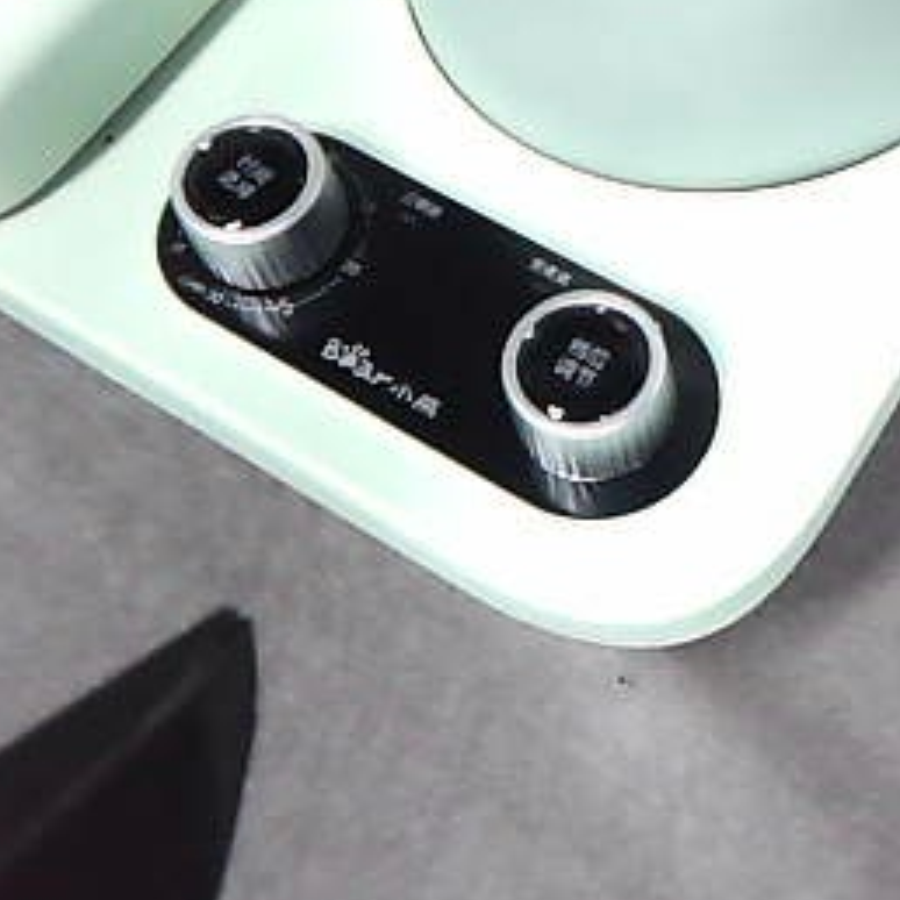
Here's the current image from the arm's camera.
* **the knob seen at [584, 354] width across:** 3.3 cm.
* **camera-to-knob seen at [584, 354] distance:** 30.6 cm.
